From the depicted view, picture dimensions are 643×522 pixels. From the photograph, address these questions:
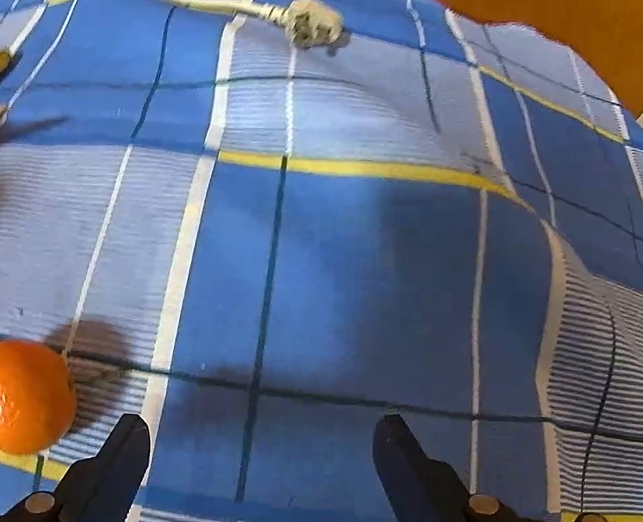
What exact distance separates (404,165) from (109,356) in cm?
15.5

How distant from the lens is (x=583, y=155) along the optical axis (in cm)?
27.3

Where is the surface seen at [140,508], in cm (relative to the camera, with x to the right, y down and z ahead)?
(-6.2, 8.7, 11.7)

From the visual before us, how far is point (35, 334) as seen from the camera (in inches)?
5.43

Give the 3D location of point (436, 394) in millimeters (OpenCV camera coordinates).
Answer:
(50, 55, 164)

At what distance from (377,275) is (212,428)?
9.4 cm

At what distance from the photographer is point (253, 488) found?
13.1cm

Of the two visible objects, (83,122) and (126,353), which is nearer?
(126,353)

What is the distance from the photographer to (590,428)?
0.166 m

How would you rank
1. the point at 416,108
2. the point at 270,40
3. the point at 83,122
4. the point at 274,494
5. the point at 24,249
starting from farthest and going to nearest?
the point at 416,108 → the point at 270,40 → the point at 83,122 → the point at 24,249 → the point at 274,494

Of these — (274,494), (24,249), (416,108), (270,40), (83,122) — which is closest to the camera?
(274,494)

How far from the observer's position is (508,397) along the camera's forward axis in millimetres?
170

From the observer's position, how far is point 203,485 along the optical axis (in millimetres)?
127

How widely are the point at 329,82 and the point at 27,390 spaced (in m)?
0.192

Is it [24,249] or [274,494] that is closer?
[274,494]

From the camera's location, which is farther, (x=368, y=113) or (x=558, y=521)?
(x=368, y=113)

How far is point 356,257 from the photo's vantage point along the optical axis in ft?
0.601

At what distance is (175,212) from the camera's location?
0.177 meters

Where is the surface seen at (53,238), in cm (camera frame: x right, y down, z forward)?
(-12.0, -1.3, 15.9)

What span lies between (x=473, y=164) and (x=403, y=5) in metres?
0.216

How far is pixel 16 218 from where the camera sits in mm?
159

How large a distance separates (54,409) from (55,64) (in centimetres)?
22.6

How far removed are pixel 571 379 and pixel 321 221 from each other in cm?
14.6
